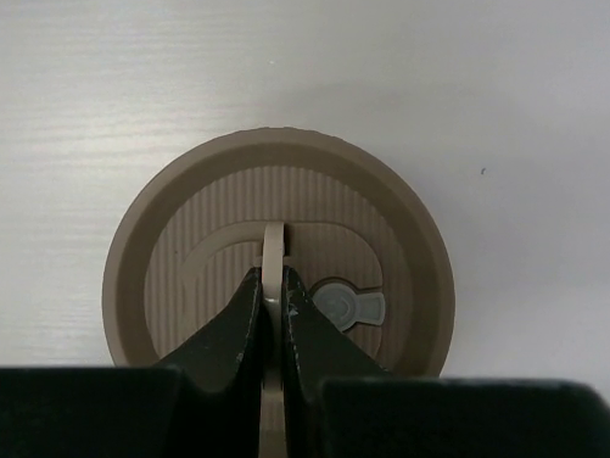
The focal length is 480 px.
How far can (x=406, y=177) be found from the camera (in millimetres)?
213

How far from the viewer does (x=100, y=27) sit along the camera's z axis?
20.1 centimetres

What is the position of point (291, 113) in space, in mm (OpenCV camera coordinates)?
(-6, -50, 208)

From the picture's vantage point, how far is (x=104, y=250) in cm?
21.2

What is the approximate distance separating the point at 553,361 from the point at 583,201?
0.074 meters

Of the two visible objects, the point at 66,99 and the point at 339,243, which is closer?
the point at 339,243

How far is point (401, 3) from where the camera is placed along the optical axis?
205 mm

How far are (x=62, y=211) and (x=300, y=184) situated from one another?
0.394 feet

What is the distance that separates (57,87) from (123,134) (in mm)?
36

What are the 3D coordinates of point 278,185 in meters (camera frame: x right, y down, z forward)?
(-0.009, -0.014, 0.155)

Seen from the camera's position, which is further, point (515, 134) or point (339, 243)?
point (515, 134)

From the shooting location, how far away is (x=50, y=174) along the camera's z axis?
0.207 metres

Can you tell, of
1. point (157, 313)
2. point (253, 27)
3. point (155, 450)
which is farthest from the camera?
point (253, 27)

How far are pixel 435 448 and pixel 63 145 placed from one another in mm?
215

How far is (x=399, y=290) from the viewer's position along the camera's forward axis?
0.157 m

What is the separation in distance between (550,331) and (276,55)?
0.577ft

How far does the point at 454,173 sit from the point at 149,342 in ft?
0.476

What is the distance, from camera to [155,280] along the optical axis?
0.504ft

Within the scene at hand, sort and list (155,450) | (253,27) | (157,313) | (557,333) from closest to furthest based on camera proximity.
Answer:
(155,450) < (157,313) < (253,27) < (557,333)

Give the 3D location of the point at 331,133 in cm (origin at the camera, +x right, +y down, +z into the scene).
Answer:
(1.2, -4.2, 21.0)

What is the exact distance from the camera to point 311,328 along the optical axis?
0.101 m

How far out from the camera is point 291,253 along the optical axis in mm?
154
